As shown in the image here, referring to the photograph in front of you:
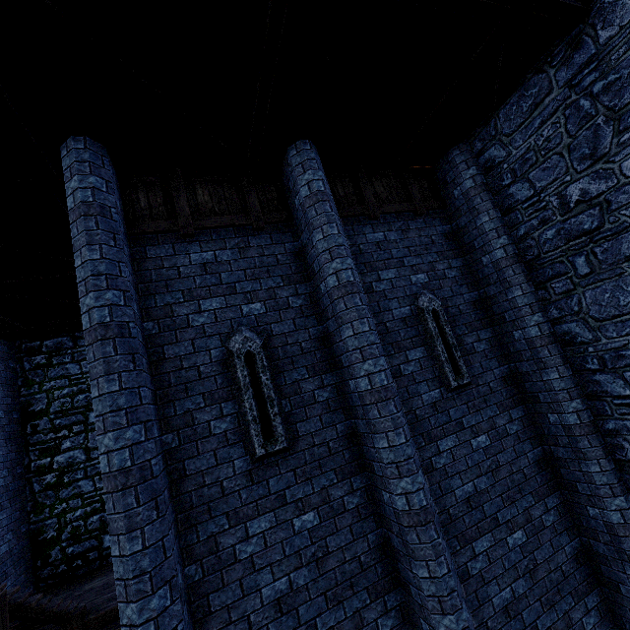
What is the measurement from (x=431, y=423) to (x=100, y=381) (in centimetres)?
464

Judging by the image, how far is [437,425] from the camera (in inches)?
203

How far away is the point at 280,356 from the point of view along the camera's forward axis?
4.70 meters

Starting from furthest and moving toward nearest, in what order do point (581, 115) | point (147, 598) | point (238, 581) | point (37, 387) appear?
point (37, 387) > point (581, 115) > point (238, 581) > point (147, 598)

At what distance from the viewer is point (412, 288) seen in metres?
5.81

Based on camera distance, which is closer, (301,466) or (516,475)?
(301,466)

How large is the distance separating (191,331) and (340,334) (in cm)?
210

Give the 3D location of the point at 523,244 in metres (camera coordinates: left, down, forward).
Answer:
(-3.73, -1.26, 5.65)

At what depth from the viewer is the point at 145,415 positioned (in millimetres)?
3361

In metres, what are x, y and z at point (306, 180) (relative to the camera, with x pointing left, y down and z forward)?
(0.13, -2.07, 4.84)

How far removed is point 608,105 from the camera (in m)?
4.25

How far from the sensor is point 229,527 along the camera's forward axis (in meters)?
3.89

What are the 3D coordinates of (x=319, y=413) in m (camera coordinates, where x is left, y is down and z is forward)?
(-0.07, 1.45, 4.63)

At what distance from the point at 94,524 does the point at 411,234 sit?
1156 centimetres

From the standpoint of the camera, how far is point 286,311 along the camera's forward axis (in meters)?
4.94

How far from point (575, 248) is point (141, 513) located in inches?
264

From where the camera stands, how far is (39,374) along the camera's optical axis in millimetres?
9672

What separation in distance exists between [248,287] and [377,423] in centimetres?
271

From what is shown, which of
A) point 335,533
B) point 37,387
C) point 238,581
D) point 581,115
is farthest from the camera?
point 37,387

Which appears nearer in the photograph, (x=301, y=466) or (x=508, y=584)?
(x=301, y=466)

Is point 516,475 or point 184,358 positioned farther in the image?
point 516,475

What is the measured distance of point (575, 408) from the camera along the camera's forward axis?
5137 mm

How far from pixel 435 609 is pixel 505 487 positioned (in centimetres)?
239
